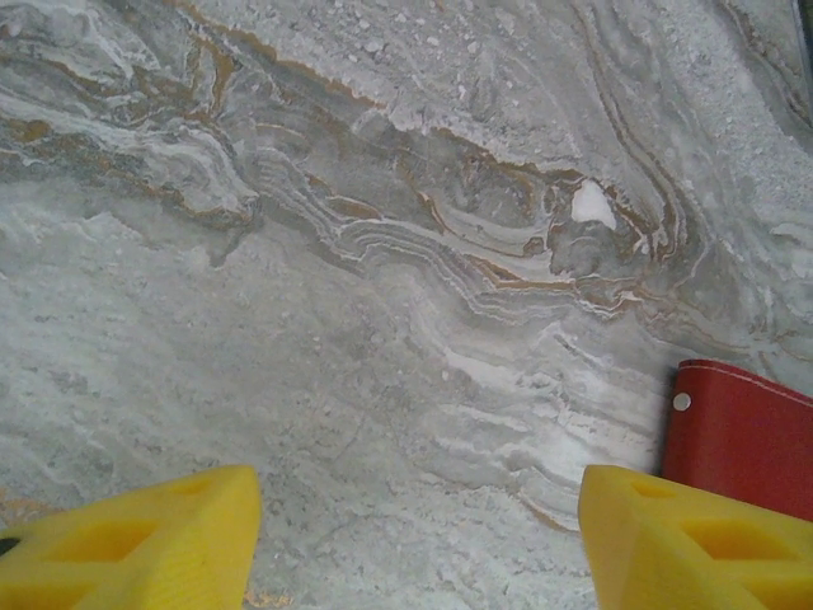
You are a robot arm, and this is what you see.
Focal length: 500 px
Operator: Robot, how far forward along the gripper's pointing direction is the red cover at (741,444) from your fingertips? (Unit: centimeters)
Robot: 7
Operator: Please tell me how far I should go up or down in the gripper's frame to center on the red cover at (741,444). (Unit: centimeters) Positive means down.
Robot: 5
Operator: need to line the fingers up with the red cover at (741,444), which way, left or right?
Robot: right
